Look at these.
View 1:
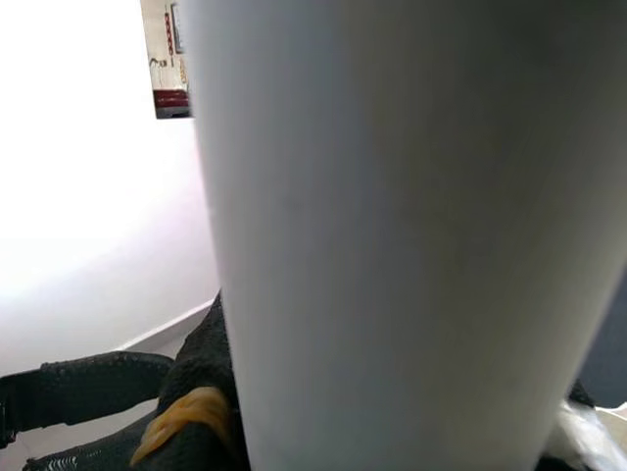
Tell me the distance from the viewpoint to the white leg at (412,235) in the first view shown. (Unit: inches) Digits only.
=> 1.7
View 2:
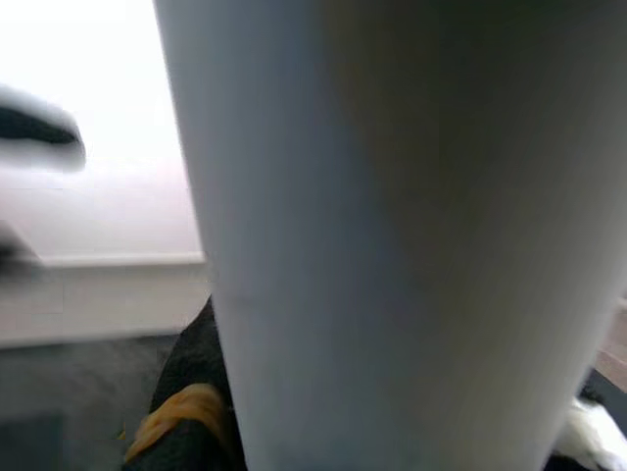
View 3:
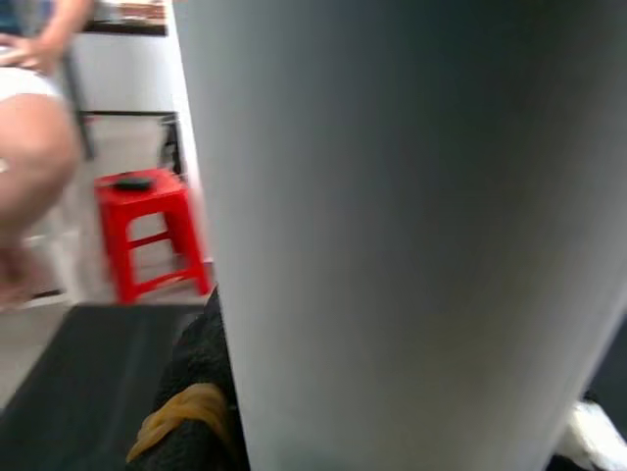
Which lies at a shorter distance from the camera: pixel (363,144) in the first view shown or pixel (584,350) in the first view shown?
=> pixel (363,144) in the first view shown
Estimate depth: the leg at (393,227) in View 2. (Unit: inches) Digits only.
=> 1.8
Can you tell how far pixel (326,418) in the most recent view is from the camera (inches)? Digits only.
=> 2.4
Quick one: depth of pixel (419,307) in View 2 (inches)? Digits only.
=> 1.9
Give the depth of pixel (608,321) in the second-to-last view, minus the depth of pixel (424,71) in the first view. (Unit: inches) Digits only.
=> 0.8
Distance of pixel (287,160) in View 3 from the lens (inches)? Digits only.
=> 1.8
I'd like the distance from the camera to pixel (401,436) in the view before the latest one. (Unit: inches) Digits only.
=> 2.3
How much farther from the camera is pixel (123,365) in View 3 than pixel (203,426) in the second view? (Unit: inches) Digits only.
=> 10.4
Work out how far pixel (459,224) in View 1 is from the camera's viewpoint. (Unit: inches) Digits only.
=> 1.7
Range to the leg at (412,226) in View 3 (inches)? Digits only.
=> 1.8
